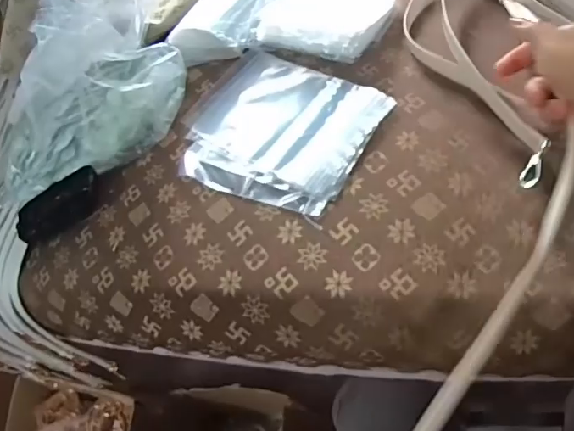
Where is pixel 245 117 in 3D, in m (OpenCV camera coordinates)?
(-0.045, -0.099, 0.528)

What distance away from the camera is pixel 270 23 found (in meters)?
0.556

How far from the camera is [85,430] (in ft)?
2.723

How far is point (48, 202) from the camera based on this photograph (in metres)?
0.548

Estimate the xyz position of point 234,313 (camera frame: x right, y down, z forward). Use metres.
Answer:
(-0.045, 0.079, 0.430)

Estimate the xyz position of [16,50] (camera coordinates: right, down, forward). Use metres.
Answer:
(-0.379, -0.219, 0.612)

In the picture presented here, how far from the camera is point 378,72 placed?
51.0cm

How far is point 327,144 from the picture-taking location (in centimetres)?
46.6

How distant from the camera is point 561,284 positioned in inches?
13.33

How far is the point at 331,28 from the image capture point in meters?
0.521

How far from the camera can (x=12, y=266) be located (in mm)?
531

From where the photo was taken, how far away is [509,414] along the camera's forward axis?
91.4 cm
